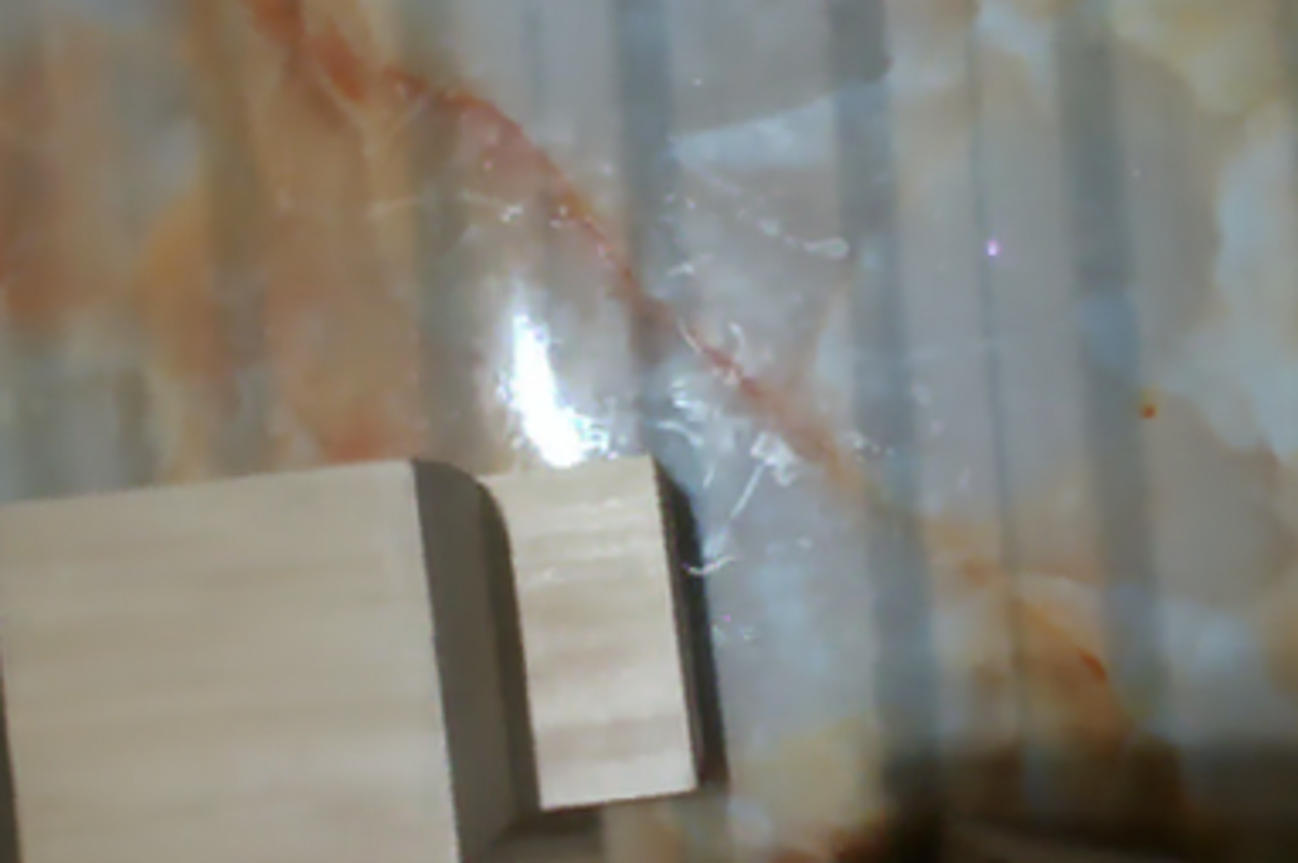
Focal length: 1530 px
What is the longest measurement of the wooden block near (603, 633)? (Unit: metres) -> The real-world length of the wooden block near (603, 633) comes to approximately 0.056 metres.
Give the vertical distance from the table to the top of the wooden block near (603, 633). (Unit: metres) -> Measured up from the table, the highest point of the wooden block near (603, 633) is at 0.059 metres.
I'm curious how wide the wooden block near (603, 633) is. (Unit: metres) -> The width across the wooden block near (603, 633) works out to 0.027 metres.
